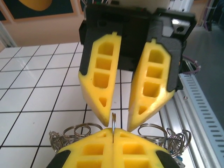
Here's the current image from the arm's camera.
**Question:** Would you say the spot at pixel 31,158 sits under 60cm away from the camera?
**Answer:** Yep

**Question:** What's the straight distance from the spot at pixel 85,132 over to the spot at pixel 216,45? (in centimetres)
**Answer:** 58.6

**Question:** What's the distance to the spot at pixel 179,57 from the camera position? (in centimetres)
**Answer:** 10.0

